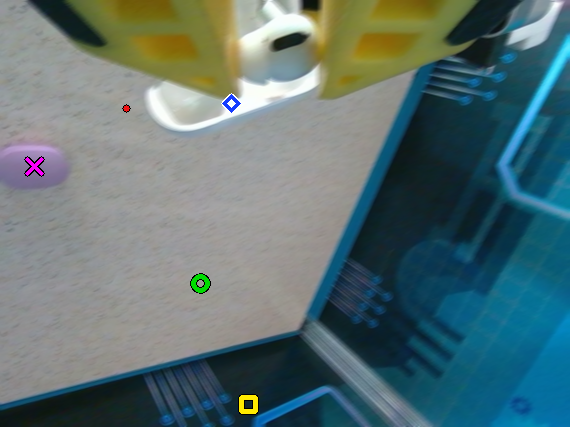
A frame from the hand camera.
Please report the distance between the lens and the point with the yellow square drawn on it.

63.6cm.

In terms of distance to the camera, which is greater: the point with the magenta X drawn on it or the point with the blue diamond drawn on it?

The point with the magenta X drawn on it.

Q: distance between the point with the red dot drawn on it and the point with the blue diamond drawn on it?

32.6cm.

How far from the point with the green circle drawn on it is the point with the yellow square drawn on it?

25.3cm.

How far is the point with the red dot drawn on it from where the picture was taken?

38.6cm.

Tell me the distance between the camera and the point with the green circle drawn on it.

57.8cm.

